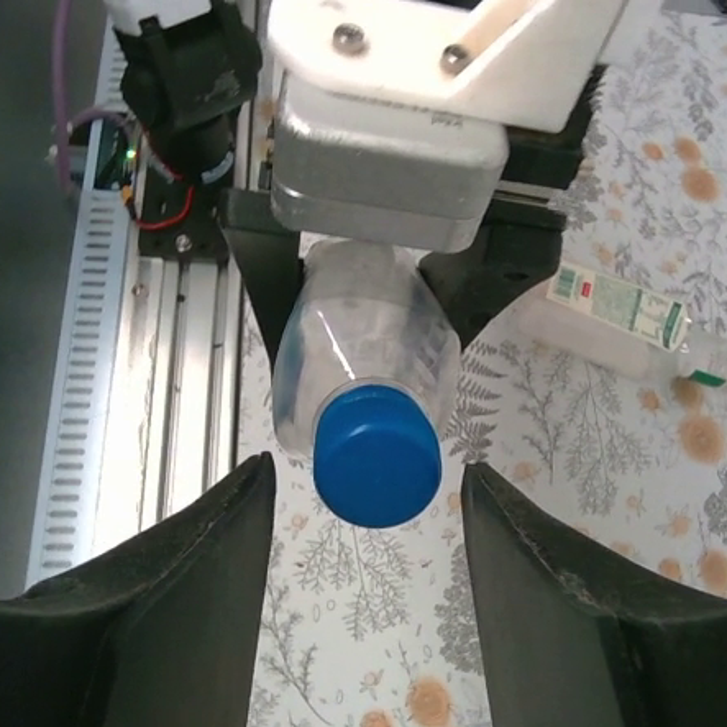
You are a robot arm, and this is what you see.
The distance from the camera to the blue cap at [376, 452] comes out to 14.7 centimeters.
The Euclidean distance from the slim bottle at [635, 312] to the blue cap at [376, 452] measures 40.8 centimeters.
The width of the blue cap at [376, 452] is 3.0 centimeters.
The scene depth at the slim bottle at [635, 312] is 49.5 centimeters.
